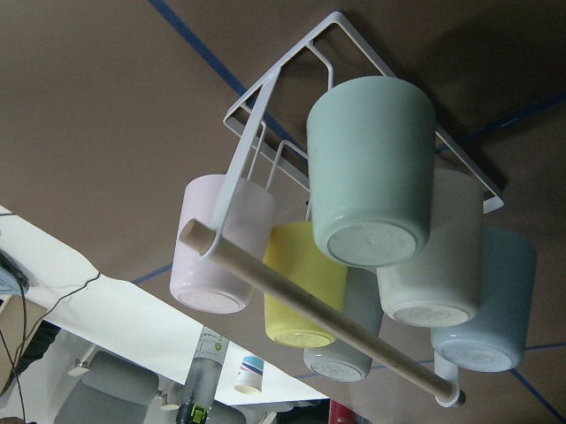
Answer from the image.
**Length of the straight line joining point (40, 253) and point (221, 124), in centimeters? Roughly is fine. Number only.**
69

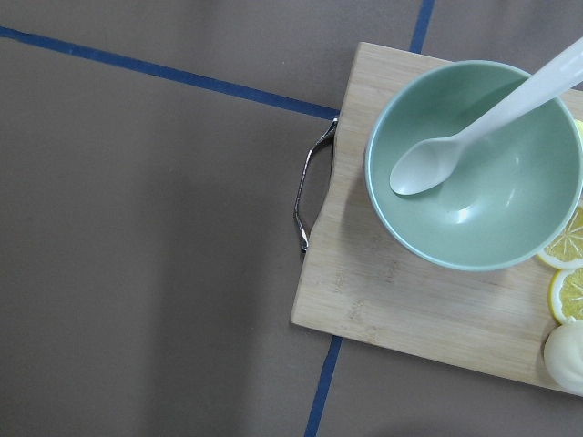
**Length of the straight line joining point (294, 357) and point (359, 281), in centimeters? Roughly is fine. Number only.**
9

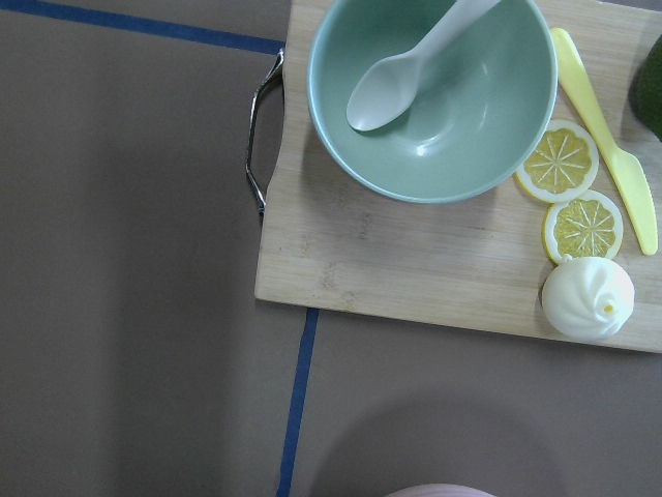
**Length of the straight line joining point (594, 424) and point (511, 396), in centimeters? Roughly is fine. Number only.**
7

